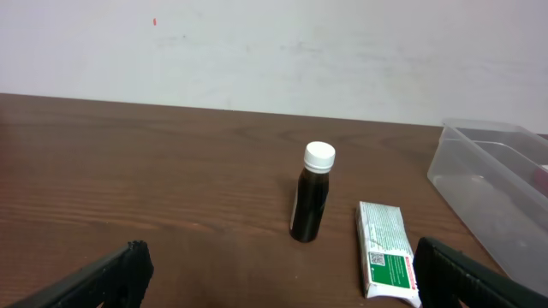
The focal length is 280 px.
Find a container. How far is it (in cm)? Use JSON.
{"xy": [488, 172], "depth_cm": 32.8}
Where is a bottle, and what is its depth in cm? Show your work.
Location: (312, 186)
Edges: (297, 188), (326, 195)
Size in pixels = √((326 − 297)² + (195 − 188)²) = 30 px
Physical size ≈ 3.1 cm
Depth = focal length × physical size ÷ size in pixels = 280 × 3.1 ÷ 30 = 28.9 cm
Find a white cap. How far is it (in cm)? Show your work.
Location: (320, 151)
Edges: (316, 172), (322, 142)
Size in pixels = √((322 − 316)² + (172 − 142)²) = 31 px
Physical size ≈ 3.0 cm
Depth = focal length × physical size ÷ size in pixels = 280 × 3.0 ÷ 31 = 27.1 cm
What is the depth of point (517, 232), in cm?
28.8
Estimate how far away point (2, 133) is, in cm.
45.3
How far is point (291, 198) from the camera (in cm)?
37.7
